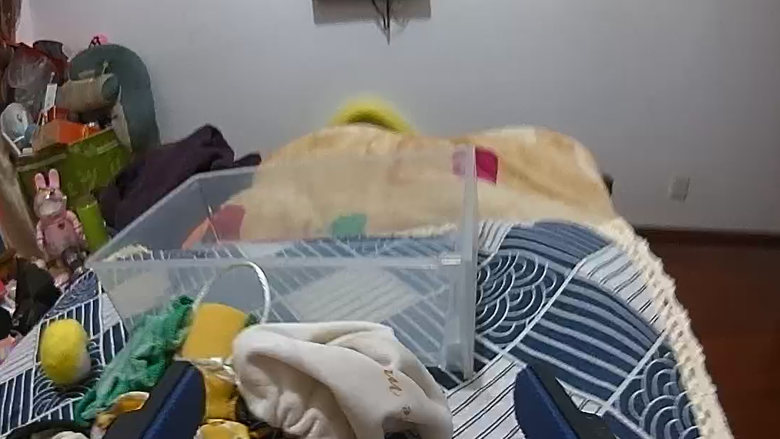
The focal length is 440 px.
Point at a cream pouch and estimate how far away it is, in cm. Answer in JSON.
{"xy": [340, 390], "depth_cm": 15.1}
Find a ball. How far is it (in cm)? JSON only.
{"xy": [62, 349], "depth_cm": 25.5}
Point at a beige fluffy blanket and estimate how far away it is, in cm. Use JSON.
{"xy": [406, 189], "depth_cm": 34.9}
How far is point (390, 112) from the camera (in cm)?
153.7
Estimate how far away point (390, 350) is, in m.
0.168
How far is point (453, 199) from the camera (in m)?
0.343
